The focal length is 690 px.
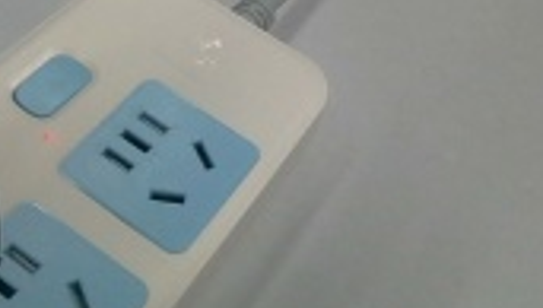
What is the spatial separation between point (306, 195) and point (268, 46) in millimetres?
44

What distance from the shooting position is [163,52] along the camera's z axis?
0.580ft

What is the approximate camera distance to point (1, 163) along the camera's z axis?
15.2 centimetres

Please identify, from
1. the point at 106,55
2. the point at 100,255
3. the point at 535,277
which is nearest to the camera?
the point at 100,255

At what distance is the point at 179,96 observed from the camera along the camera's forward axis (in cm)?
17.0

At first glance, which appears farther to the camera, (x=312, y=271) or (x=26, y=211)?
(x=312, y=271)

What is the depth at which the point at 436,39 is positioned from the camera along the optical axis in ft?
0.788

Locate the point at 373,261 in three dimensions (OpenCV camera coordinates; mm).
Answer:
(27, 29, 192)

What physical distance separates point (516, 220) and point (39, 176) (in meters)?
0.135

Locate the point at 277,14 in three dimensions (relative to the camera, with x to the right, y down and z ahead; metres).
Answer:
(0.002, -0.047, 0.229)

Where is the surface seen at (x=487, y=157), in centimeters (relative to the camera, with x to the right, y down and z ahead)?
(6.7, 0.1, 21.8)

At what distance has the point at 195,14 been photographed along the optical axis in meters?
0.186

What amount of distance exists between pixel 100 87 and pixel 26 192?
0.032 metres

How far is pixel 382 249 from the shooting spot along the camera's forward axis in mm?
194

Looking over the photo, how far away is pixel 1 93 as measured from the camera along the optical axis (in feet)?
0.528

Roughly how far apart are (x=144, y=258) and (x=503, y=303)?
10.2 cm

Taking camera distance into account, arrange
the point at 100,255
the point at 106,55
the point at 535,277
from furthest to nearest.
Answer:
1. the point at 535,277
2. the point at 106,55
3. the point at 100,255

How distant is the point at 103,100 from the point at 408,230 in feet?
0.303

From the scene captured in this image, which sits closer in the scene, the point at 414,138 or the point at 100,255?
the point at 100,255

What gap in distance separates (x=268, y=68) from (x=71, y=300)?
76 mm

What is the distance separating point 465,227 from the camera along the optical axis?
7.99 inches

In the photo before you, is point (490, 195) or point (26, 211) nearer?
point (26, 211)

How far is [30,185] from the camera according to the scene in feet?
0.495
